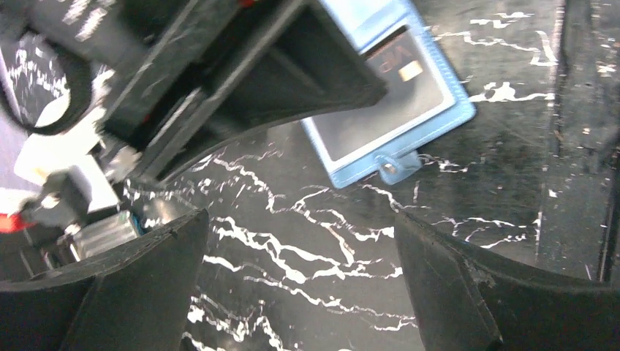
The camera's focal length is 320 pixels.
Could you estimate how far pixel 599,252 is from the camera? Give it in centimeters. About 19.0 cm
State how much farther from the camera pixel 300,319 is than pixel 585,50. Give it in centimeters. About 15.1 cm
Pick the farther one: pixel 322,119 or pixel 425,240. Pixel 322,119
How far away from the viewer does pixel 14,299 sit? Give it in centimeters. About 5.1 cm
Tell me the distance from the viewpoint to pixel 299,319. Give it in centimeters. About 31.7 cm
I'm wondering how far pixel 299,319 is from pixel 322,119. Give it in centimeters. About 20.5 cm
